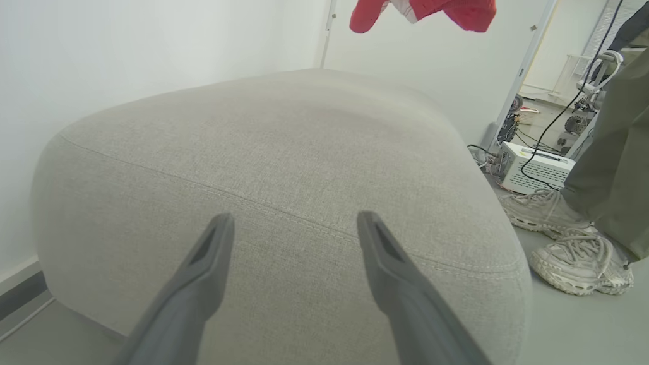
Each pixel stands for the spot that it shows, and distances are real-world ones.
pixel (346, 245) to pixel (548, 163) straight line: 51.5 in
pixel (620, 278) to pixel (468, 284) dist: 32.9 in
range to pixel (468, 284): 9.4 in
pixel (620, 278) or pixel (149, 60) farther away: Pixel (620, 278)
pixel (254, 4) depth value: 35.7 in
